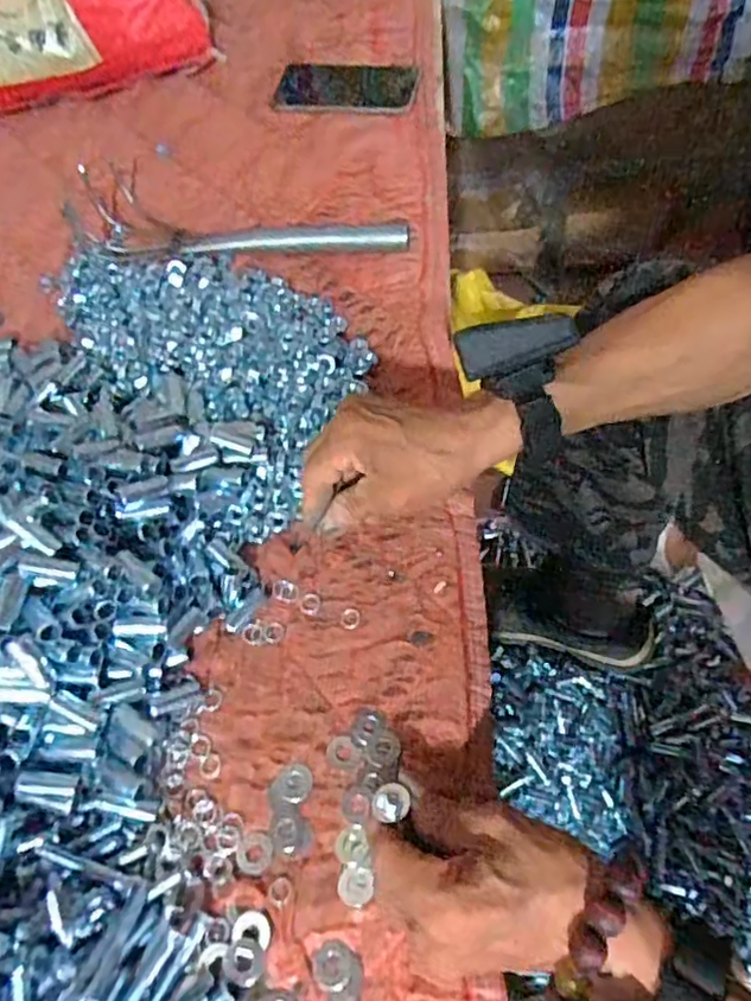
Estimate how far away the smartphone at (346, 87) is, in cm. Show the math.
Edges: (277, 86), (416, 89)
Physical size across the view ≈ 15.6 cm
Size in the image = √((416 − 277)² + (89 − 86)²) = 139 px
Focal length ≈ 700 px
Depth = focal length × physical size ÷ size in the image = 700 × 15.6 ÷ 139 = 78.6 cm
